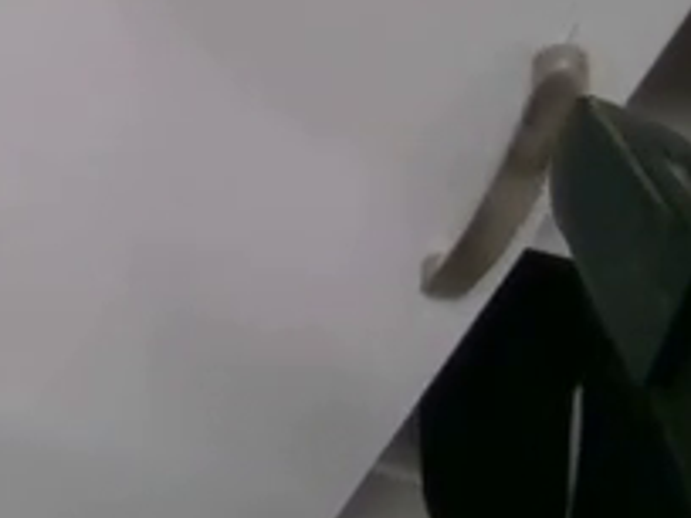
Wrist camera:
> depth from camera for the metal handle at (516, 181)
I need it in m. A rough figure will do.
0.32 metres
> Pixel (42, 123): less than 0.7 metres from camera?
Yes
